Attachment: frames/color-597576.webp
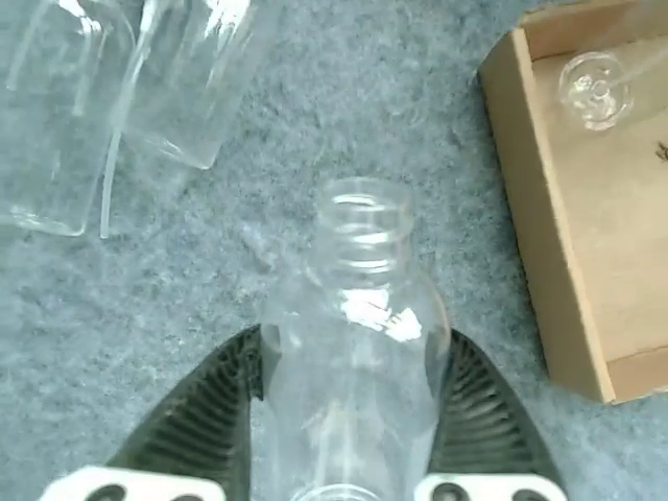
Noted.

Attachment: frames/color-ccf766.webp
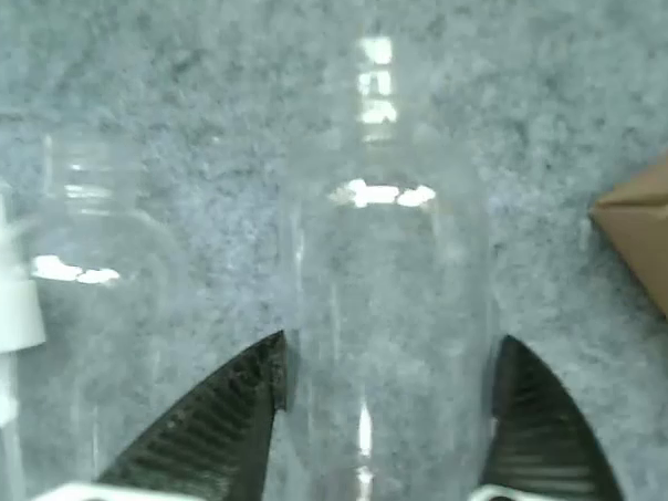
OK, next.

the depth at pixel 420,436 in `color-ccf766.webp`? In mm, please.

around 123 mm

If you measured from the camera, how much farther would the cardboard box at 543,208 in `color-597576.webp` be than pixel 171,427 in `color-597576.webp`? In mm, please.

around 106 mm

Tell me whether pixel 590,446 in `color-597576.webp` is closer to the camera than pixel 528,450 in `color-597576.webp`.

no

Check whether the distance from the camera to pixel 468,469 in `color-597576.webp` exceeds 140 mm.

no

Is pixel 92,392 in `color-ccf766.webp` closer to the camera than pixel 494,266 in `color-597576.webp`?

yes

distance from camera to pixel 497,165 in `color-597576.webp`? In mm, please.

around 223 mm

